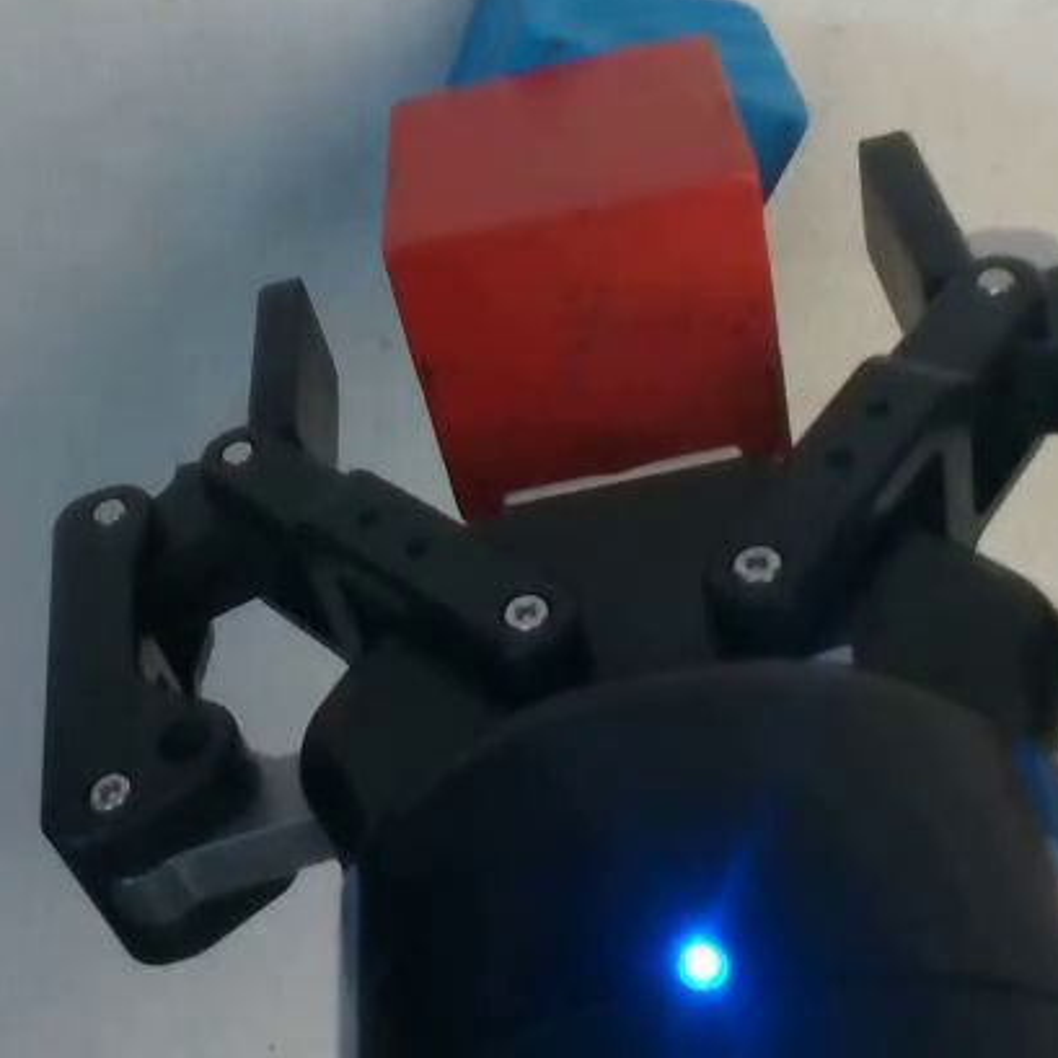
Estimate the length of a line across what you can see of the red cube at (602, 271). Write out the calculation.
True size ≈ 4.8 cm
Endpoints: (402, 314), (764, 237)
Size in pixels = √((764 - 402)² + (314 - 237)²) = 370 px
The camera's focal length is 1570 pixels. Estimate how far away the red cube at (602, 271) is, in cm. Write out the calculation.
Depth = focal length × true size / size in pixels = 1570 × 4.8 / 370 = 20.4 cm
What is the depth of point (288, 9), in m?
0.290
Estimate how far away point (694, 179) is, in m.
0.200
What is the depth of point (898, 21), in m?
0.288
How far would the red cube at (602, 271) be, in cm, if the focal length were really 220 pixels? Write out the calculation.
Depth = focal length × true size / size in pixels = 220 × 4.8 / 370 = 2.9 cm
